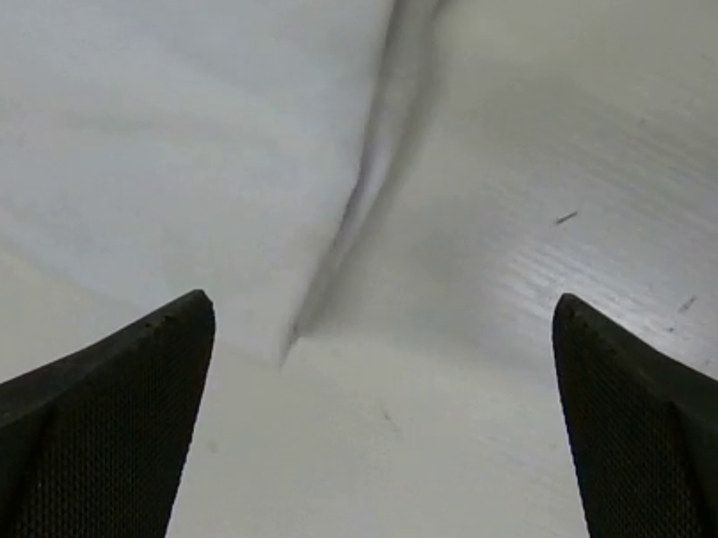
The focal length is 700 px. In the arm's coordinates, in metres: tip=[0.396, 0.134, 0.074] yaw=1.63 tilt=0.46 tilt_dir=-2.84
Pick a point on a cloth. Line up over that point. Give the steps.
Cloth: pixel (127, 27)
Where the gripper would land: (415, 194)
Offset right in the image ≈ -0.082 m
Offset up in the image ≈ 0.048 m
Image right, in the arm's axes = (cos(yaw), sin(yaw)) = (cos(1.63), sin(1.63)) = (-0.059, 0.998)
Image up, in the arm's axes = (-sin(yaw), cos(yaw)) = (-0.998, -0.059)
Move = offset right * image right + offset up * image up = -0.082 * (-0.059, 0.998) + 0.048 * (-0.998, -0.059) = (-0.043, -0.085) m
Target = tip + move = (0.396, 0.134) + (-0.043, -0.085) = (0.353, 0.049) m
Distance to move = sqrt((-0.043)^2 + (-0.085)^2) = 0.095 m
Lined up before moving (within 0.02 m)? 0.095 >= 0.02, so no
